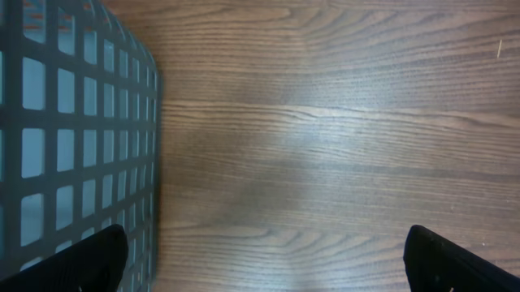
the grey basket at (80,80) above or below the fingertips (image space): Above
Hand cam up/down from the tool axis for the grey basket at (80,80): Up
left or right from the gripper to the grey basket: Left
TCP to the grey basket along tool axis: 12.1 cm
